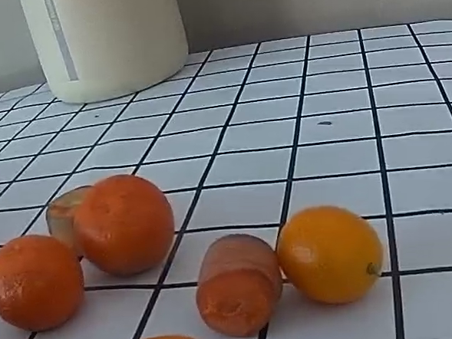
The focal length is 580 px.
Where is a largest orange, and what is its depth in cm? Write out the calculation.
Pixel: (123, 218)
Edges: (108, 177), (140, 272)
Span in pixels = √((140 - 108)² + (272 - 177)²) = 100 px
Physical span ≈ 4.2 cm
Depth = focal length × physical span / span in pixels = 580 × 4.2 / 100 = 24.4 cm
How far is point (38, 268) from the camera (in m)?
0.217
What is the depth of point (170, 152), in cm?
35.0
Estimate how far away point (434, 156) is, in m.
0.265
